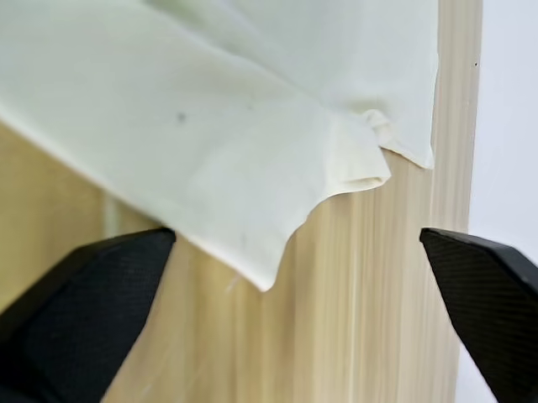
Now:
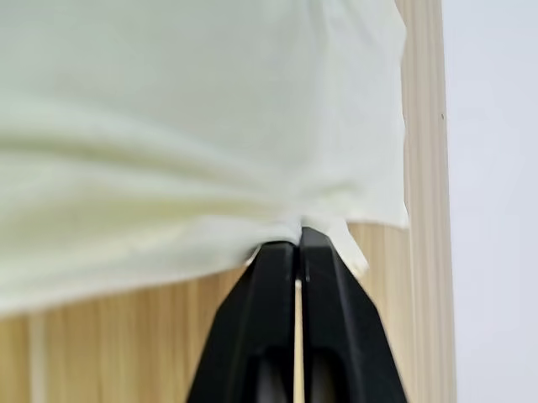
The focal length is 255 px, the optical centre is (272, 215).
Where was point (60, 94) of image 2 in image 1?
out of view
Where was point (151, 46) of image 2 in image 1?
out of view
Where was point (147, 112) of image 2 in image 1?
out of view
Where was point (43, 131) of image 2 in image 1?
out of view
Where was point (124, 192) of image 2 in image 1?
[182, 52]
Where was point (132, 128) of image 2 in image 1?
out of view
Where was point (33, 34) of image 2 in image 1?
out of view
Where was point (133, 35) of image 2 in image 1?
out of view
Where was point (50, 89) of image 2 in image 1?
out of view
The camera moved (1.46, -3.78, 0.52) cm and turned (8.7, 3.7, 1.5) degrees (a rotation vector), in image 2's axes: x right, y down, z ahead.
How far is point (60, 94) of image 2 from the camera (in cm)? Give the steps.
Same point in image 1: out of view, so can't triangulate
Depth by eye ≈ 9.0 cm
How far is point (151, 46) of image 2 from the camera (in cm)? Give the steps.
Same point in image 1: out of view, so can't triangulate
Depth by eye ≈ 11.1 cm
